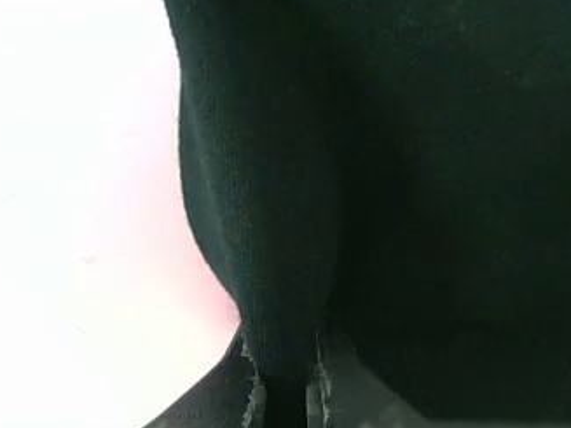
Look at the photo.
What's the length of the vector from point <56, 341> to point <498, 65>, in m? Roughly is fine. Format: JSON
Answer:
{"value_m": 0.23}
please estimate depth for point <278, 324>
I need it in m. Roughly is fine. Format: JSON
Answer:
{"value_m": 0.12}
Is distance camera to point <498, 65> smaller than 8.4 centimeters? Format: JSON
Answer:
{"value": false}
